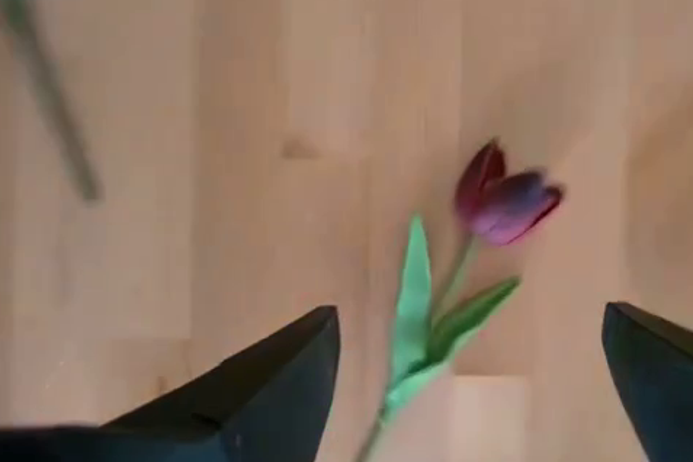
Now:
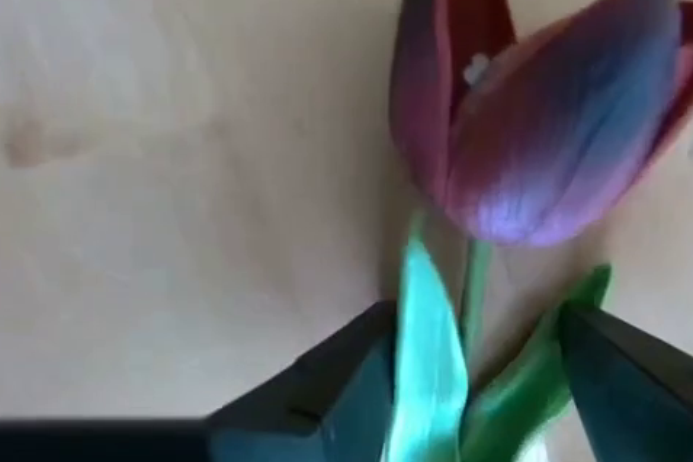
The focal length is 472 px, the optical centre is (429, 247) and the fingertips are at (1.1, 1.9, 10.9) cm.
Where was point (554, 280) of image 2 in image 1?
[498, 274]
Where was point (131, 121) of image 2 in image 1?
[335, 148]
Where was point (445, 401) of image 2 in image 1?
[426, 296]
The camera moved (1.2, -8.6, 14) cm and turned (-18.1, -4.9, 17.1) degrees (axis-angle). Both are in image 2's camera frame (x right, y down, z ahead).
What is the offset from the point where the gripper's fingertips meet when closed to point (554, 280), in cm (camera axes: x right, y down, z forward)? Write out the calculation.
In image 1: (498, 274)
Lens distortion: small
Corrected for the turn = (498, 274) rotated by (18.1, 4.9, -17.1) degrees = (525, 94)
Parallax in y = 94 − 280 = -186 px
Pixels from centre = 94 − 247 = -153 px
Depth = (focal length × move down − pixels from centre × move ahead) / parallax = (472 × (-8.6) − (-153) × 14) / (-186) = (-4059.2 − (-2142)) / (-186) = -1917.2 / (-186) = 10.3 cm
Right of the camera = (x − centre x) × depth / focal length = (554 − 429) × 10.3 / 472 = 2.7 cm
Down from the camera = (y − centre y) × depth / focal length = (280 − 247) × 10.3 / 472 = 0.7 cm
Offset = (right, down, depth) − fingertips = (2.7, 0.7, 10.3) − (1.1, 1.9, 10.9) = (1.6, -1.2, -0.6) cm
Between the fingers? maybe
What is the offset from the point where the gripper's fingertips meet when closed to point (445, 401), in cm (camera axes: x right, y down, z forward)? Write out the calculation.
In image 1: (426, 296)
Lens distortion: small
Corrected for the turn = (426, 296) rotated by (18.1, 4.9, -17.1) degrees = (459, 140)
Parallax in y = 140 − 401 = -261 px
Pixels from centre = 140 − 247 = -107 px
Depth = (focal length × move down − pixels from centre × move ahead) / parallax = (472 × (-8.6) − (-107) × 14) / (-261) = (-4059.2 − (-1498)) / (-261) = -2561.2 / (-261) = 9.8 cm
Right of the camera = (x − centre x) × depth / focal length = (445 − 429) × 9.8 / 472 = 0.3 cm
Down from the camera = (y − centre y) × depth / focal length = (401 − 247) × 9.8 / 472 = 3.2 cm
Offset = (right, down, depth) − fingertips = (0.3, 3.2, 9.8) − (1.1, 1.9, 10.9) = (-0.8, 1.3, -1.1) cm
Between the fingers? yes
